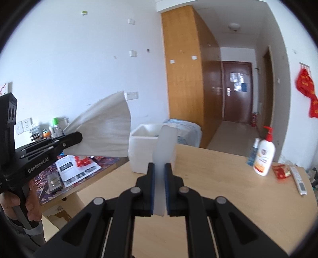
the blocky white foam box at (141, 150) compared to pixel (124, 106), nearer ... Pixel (124, 106)
pixel (188, 164) depth value ... 50.6 centimetres
more distant of pixel (253, 98) / the wooden table at (239, 191) ... Pixel (253, 98)
pixel (101, 143) camera depth ... 18.1 centimetres
which farther pixel (164, 35) or pixel (217, 91) ... Pixel (217, 91)
Euclidean pixel (164, 35)–the wooden table at (239, 191) ... 216.3 centimetres
sensor-to-pixel (113, 89) distance ... 109.9 centimetres
